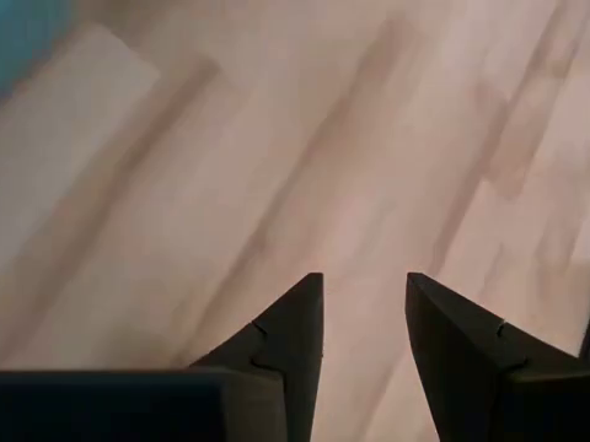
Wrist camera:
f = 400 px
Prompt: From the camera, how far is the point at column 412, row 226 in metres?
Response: 0.288

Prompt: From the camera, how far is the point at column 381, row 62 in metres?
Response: 0.287

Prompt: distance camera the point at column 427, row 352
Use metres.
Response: 0.087

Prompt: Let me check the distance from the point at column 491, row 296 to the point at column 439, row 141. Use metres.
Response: 0.134

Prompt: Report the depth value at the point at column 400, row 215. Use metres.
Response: 0.284

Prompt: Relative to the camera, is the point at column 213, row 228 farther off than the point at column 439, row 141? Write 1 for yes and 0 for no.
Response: 0

